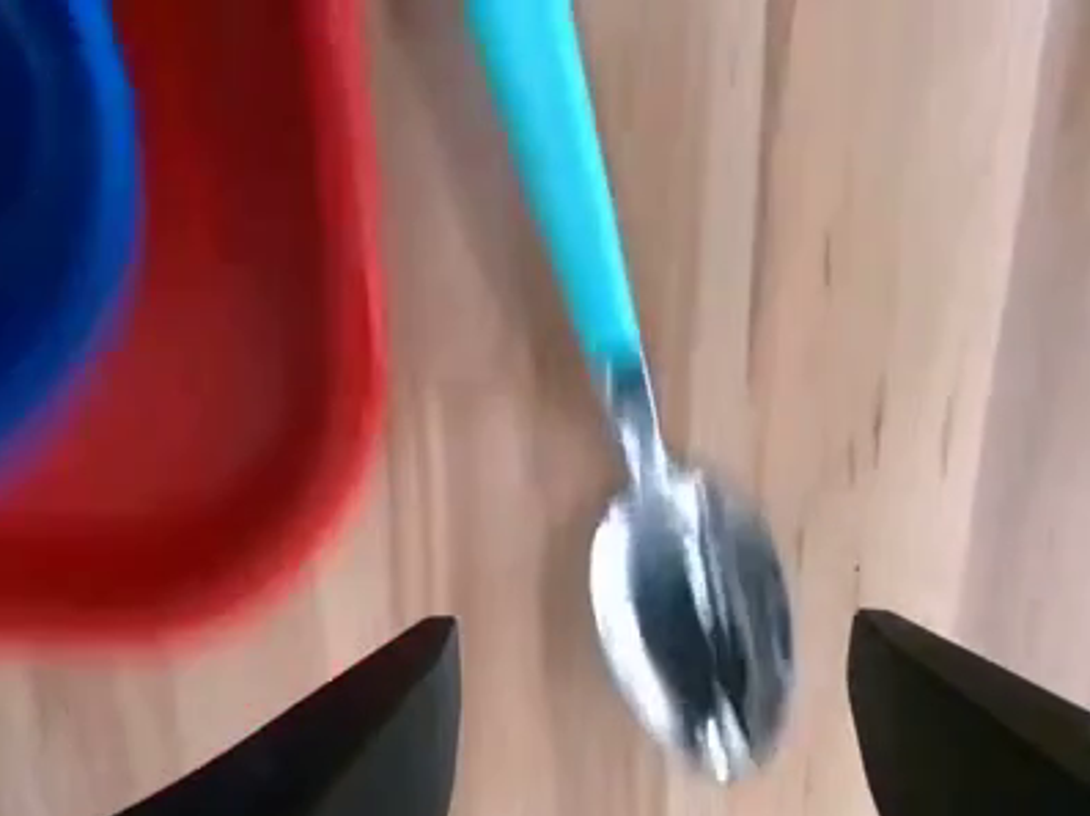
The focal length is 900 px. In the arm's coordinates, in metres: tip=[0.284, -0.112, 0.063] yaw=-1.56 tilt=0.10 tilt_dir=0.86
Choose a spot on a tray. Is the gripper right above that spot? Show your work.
Tray: at (157, 517)
Spot straight below the gripper: (645, 487)
Gap right in the picture ≈ -0.100 m
Gap up in the picture ≈ -0.008 m
Picture right, in the arm's axes = (cos(yaw), sin(yaw)) = (cos(-1.56), sin(-1.56)) = (0.011, -1.000)
Picture up, in the arm's axes = (-sin(yaw), cos(yaw)) = (1.000, 0.011)
Move = gap right · picture right + gap up · picture up = -0.100 · (0.011, -1.000) + (-0.008) · (1.000, 0.011) = (-0.009, 0.100) m
Goal = tip + move = (0.284, -0.112) + (-0.009, 0.100) = (0.275, -0.012) m
Length of the move = √((-0.009)² + 0.100²) = 0.100 m
Lined up (within 0.02 m)? 0.100 ≥ 0.02, so no
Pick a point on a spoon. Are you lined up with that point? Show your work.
Spoon: at (690, 600)
Spot straight below the gripper: (645, 487)
Gap right in the picture ≈ 0.010 m
Gap up in the picture ≈ -0.023 m
Picture right, in the arm's axes = (cos(yaw), sin(yaw)) = (cos(-1.56), sin(-1.56)) = (0.011, -1.000)
Picture up, in the arm's axes = (-sin(yaw), cos(yaw)) = (1.000, 0.011)
Move = gap right · picture right + gap up · picture up = 0.010 · (0.011, -1.000) + (-0.023) · (1.000, 0.011) = (-0.023, -0.010) m
Goal = tip + move = (0.284, -0.112) + (-0.023, -0.010) = (0.261, -0.122) m
Length of the move = √((-0.023)² + (-0.010)²) = 0.025 m
Lined up (within 0.02 m)? 0.025 ≥ 0.02, so no
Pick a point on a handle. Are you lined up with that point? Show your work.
Handle: at (525, 59)
Spot straight below the gripper: (645, 487)
Gap right in the picture ≈ -0.022 m
Gap up in the picture ≈ 0.075 m
Picture right, in the arm's axes = (cos(yaw), sin(yaw)) = (cos(-1.56), sin(-1.56)) = (0.011, -1.000)
Picture up, in the arm's axes = (-sin(yaw), cos(yaw)) = (1.000, 0.011)
Move = gap right · picture right + gap up · picture up = -0.022 · (0.011, -1.000) + 0.075 · (1.000, 0.011) = (0.075, 0.023) m
Goal = tip + move = (0.284, -0.112) + (0.075, 0.023) = (0.359, -0.089) m
Length of the move = √(0.075² + 0.023²) = 0.078 m
Lined up (within 0.02 m)? 0.078 ≥ 0.02, so no
